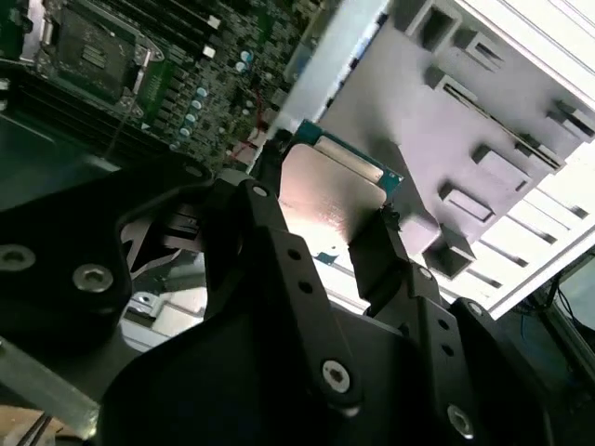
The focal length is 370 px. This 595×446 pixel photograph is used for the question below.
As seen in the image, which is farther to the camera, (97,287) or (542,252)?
(542,252)

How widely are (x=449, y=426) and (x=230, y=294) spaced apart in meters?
0.055

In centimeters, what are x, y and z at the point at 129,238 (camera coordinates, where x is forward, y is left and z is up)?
(8.5, 3.9, -0.4)

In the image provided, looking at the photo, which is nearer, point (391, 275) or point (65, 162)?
point (391, 275)

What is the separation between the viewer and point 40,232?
2.63 inches

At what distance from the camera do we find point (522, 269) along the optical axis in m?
0.432

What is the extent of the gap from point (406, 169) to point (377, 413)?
25.5 cm

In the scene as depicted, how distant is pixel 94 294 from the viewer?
0.061 m

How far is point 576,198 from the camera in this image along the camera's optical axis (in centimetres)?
37.9

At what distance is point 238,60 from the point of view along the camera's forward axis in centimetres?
30.5

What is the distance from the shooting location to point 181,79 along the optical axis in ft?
1.030

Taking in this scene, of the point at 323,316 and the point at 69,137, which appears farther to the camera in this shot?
the point at 69,137

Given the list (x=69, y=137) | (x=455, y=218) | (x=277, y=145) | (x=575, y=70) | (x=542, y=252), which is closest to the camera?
(x=277, y=145)

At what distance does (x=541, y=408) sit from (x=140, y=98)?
0.345 meters

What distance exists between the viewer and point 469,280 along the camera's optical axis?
445mm

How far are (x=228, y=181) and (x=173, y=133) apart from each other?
9.93 inches

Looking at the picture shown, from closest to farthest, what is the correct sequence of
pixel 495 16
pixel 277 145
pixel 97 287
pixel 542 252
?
1. pixel 97 287
2. pixel 277 145
3. pixel 495 16
4. pixel 542 252

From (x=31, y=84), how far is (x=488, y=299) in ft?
1.777

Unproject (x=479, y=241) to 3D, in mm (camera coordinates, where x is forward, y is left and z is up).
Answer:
(415, -207, -22)

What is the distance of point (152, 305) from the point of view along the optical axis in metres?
0.254

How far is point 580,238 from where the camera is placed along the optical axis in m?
0.404

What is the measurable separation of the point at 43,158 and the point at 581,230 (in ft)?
1.780

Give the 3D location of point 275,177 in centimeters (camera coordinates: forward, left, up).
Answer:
(12.6, 0.7, 1.5)
